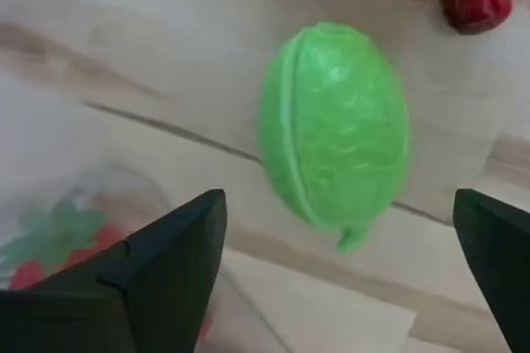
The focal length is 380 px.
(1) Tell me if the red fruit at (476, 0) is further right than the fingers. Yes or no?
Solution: yes
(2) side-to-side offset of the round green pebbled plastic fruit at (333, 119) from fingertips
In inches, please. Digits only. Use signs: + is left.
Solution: +0.2
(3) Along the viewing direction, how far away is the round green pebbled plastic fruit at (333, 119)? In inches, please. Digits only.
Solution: 4.3
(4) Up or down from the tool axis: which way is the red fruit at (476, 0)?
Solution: up
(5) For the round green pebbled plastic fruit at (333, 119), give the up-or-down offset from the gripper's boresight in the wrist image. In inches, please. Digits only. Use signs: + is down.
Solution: -0.9
